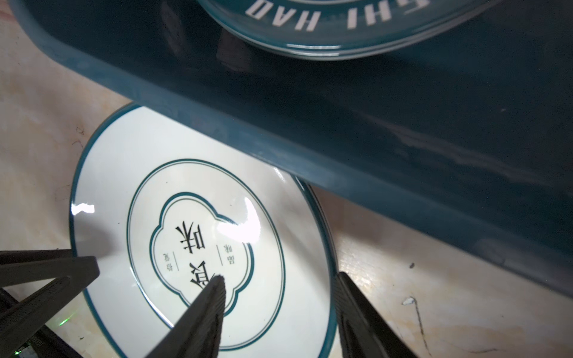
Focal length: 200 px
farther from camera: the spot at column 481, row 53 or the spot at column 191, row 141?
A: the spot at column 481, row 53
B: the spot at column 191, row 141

B

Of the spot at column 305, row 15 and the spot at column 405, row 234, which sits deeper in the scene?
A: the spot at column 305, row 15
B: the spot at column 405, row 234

B

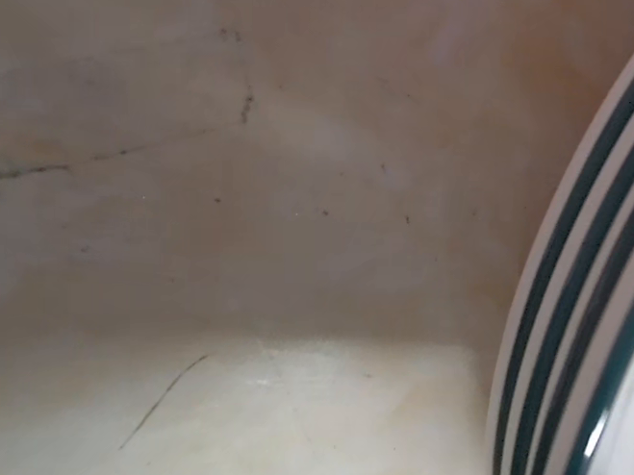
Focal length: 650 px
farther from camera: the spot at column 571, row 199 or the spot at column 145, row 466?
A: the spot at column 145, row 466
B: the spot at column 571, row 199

A

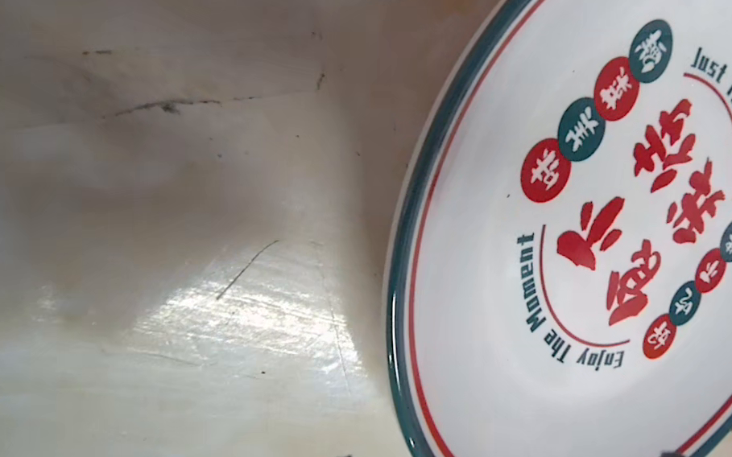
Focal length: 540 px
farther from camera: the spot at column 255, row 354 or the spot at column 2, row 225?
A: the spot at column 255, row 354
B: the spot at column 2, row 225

A

